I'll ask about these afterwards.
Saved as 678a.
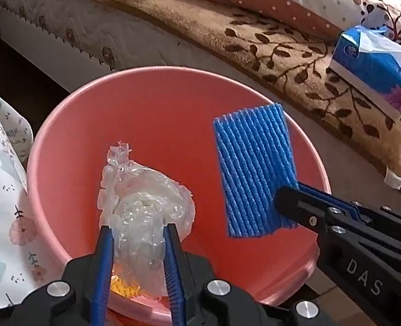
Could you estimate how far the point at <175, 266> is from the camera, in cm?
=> 9.3 cm
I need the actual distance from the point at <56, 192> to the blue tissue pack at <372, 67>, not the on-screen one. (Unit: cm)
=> 40.2 cm
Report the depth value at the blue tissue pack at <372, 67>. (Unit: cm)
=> 33.5 cm
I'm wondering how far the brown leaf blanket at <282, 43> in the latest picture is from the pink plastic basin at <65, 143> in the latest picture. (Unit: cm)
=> 36.5 cm
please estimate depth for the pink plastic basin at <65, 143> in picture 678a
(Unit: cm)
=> 20.7 cm
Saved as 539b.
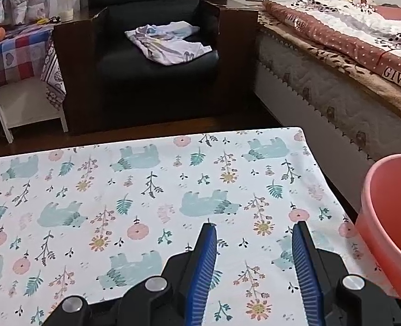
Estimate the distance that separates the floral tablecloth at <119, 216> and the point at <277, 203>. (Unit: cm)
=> 17.6 cm
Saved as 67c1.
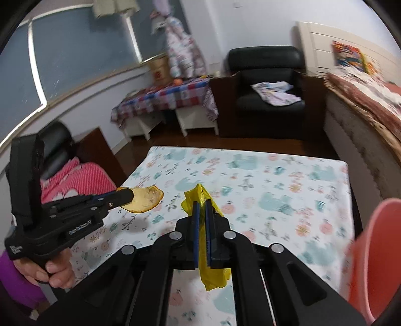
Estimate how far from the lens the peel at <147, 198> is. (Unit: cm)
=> 18.3 cm
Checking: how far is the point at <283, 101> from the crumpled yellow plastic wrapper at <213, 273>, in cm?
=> 114.5 cm
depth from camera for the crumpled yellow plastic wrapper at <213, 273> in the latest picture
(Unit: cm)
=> 9.9 cm
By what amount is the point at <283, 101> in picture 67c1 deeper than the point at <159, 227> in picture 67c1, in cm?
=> 67.5 cm
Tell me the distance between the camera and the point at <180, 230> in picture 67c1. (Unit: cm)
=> 8.7 cm
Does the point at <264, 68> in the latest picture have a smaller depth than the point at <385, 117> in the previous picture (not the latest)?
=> no
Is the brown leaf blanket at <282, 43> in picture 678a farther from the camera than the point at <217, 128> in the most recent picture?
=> no
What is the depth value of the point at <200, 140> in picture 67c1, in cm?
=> 144.9 cm
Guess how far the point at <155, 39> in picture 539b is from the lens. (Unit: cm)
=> 119.7 cm
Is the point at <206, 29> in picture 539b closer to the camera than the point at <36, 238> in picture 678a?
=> no
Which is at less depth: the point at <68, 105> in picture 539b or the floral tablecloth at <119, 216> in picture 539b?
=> the floral tablecloth at <119, 216> in picture 539b
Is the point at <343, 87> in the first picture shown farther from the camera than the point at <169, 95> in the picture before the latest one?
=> no
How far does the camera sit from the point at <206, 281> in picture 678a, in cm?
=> 8.6 cm
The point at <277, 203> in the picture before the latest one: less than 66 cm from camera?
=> yes
